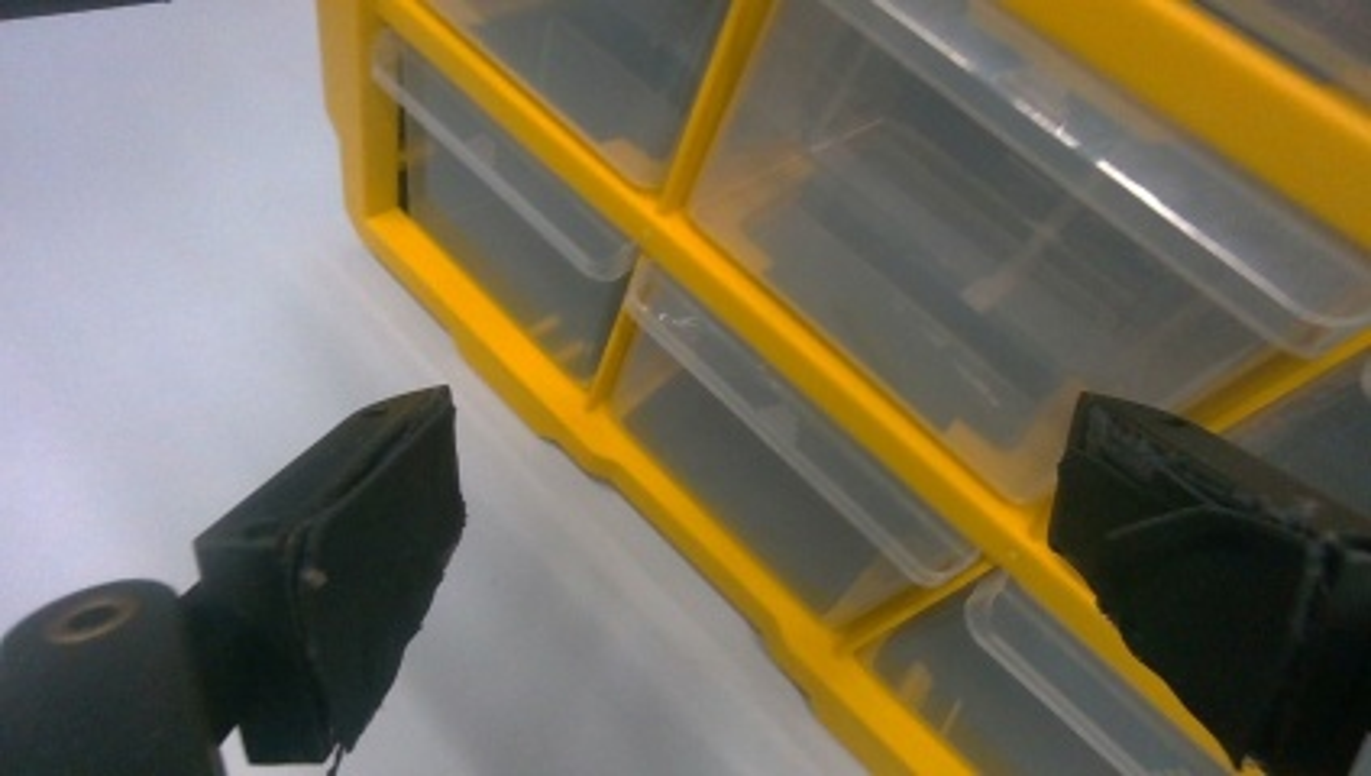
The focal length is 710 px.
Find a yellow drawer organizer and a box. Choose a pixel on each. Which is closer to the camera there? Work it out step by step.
Yellow drawer organizer: pixel (787, 234), depth ≈ 17.0 cm
Box: pixel (729, 444), depth ≈ 22.0 cm
Compare the depths: 17.0 < 22.0
Closer to the camera: yellow drawer organizer
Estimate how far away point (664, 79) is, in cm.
17.0
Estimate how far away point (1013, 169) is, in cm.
12.9
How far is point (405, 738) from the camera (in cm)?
20.4
